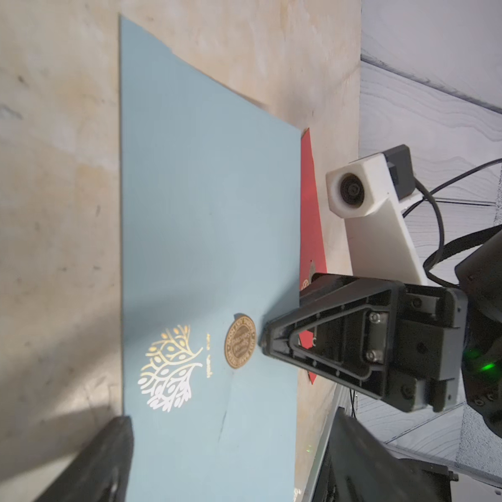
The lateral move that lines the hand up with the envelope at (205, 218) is 8 mm to the left.
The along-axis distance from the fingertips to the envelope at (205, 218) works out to 50 mm.
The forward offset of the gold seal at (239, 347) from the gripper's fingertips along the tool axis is 43 mm.
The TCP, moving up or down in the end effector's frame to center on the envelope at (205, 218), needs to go 52 mm up.
